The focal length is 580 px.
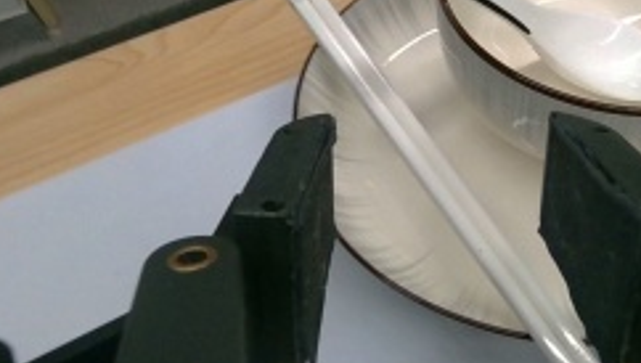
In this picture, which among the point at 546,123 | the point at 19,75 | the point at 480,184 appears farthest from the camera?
the point at 19,75

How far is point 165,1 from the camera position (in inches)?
50.45

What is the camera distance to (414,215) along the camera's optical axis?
0.199m

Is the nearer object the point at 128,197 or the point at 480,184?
the point at 480,184

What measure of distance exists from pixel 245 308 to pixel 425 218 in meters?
0.141

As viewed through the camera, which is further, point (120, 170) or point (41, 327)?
point (120, 170)

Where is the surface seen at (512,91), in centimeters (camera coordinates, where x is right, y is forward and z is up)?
(5.3, 15.2, 2.5)

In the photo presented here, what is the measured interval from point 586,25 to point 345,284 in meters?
0.131

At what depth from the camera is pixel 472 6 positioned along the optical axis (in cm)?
18.2

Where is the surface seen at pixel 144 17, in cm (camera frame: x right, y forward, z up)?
(-38.0, 126.2, 35.9)

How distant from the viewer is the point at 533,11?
18.6cm

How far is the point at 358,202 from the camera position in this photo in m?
0.200

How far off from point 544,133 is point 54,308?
0.583 feet

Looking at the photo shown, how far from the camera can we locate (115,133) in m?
0.289

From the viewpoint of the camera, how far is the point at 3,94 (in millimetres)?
314

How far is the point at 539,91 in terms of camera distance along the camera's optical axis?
14.5 cm

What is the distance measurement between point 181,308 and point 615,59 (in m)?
0.192

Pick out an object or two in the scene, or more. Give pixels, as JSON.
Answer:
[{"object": "chopsticks", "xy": [443, 184]}]
